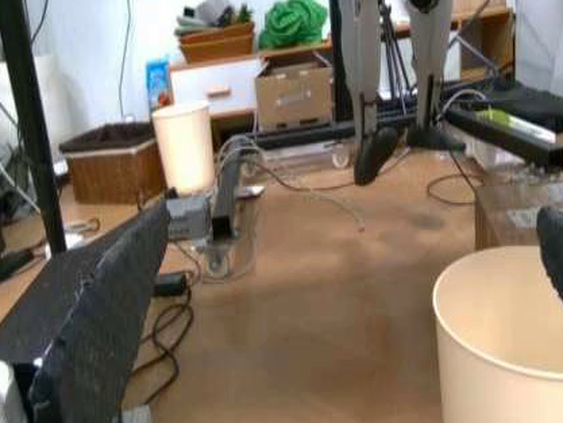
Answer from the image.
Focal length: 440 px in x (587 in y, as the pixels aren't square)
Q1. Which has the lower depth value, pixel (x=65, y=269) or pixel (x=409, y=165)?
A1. pixel (x=65, y=269)

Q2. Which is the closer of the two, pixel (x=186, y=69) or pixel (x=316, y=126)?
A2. pixel (x=316, y=126)

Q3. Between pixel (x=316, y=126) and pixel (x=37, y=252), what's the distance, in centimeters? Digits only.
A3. 115

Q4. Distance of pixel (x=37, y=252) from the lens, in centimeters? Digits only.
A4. 161

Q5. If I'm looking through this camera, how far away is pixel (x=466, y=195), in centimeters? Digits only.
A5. 147

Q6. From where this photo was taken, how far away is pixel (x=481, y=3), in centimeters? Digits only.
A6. 223

